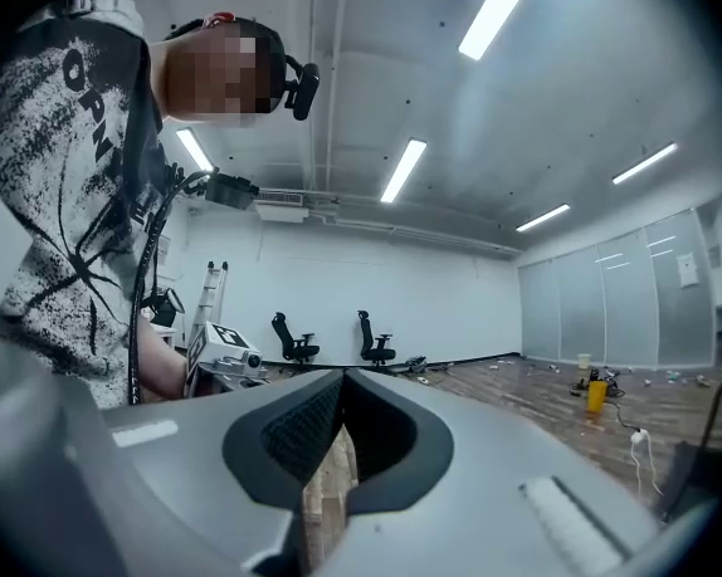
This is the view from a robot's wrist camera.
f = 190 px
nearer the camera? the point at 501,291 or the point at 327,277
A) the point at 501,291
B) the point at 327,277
B
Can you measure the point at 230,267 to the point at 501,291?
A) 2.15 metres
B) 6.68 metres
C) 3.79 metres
B
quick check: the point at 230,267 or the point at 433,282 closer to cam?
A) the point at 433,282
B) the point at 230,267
B
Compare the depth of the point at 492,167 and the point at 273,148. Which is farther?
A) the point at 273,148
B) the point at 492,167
B
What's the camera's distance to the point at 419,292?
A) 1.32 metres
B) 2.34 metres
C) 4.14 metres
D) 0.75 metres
C
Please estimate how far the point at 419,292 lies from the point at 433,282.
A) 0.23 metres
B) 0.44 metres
B
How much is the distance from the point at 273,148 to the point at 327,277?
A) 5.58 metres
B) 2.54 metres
B
